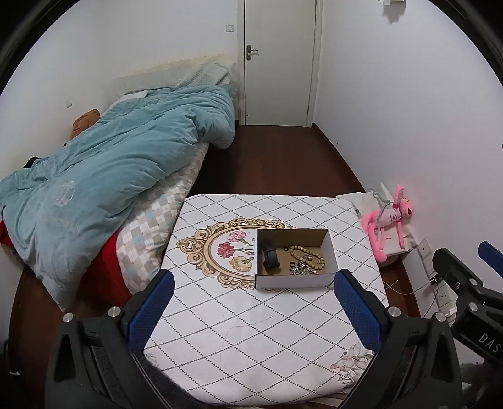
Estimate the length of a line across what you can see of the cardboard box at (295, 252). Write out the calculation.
Physical size ≈ 13.7 cm
Opposite edges: (295, 228), (295, 288)
Size in pixels = 288 - 228 = 60 px
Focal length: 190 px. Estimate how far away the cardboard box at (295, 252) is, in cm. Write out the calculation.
Depth = focal length · physical size / size in pixels = 190 · 13.7 / 60 = 43.4 cm
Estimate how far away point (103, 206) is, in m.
0.391
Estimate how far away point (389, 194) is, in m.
0.880
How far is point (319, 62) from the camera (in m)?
1.635
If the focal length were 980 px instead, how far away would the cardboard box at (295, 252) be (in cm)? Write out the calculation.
Depth = focal length · physical size / size in pixels = 980 · 13.7 / 60 = 223.8 cm
